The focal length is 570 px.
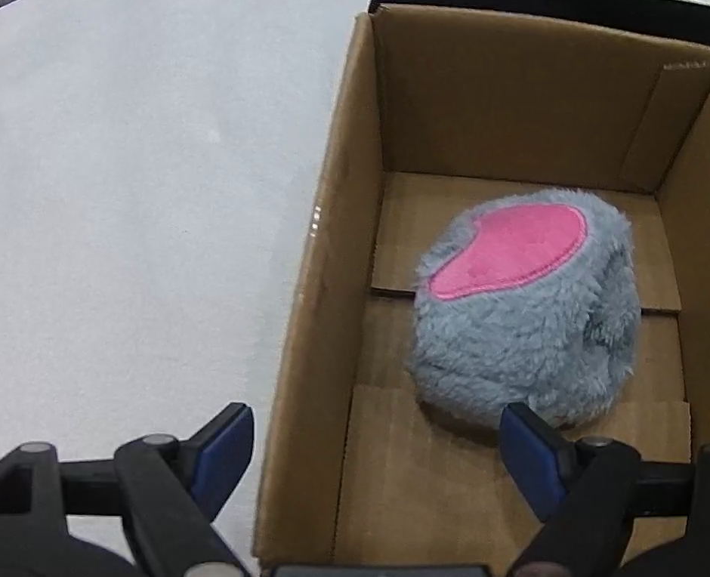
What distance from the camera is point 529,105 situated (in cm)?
22.1

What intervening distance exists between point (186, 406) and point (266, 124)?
173 millimetres

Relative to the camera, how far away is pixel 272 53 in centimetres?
36.1

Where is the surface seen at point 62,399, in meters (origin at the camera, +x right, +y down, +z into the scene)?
(-0.148, 0.056, 0.254)

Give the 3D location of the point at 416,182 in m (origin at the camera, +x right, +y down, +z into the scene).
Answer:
(0.029, -0.051, 0.265)

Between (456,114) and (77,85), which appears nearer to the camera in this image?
(456,114)

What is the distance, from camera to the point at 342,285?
179 mm

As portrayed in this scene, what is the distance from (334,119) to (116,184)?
20.8 centimetres

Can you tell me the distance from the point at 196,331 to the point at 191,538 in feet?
0.66

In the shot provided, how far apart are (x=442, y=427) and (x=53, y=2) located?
0.57m

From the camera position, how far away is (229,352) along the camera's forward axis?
0.25 metres

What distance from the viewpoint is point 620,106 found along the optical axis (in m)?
0.21

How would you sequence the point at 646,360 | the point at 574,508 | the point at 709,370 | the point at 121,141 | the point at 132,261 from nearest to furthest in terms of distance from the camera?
the point at 574,508, the point at 709,370, the point at 646,360, the point at 132,261, the point at 121,141

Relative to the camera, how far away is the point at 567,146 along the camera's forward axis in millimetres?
236

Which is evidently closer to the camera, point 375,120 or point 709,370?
point 709,370

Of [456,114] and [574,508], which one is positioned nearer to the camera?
[574,508]

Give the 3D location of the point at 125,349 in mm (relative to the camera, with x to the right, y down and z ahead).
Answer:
(-115, 30, 263)

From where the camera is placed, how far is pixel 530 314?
0.15m

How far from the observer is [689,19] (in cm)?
29.3

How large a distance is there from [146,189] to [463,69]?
19.8 centimetres

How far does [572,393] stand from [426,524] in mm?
73

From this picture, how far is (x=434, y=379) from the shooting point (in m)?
0.17

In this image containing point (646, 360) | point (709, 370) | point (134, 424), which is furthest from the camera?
point (134, 424)
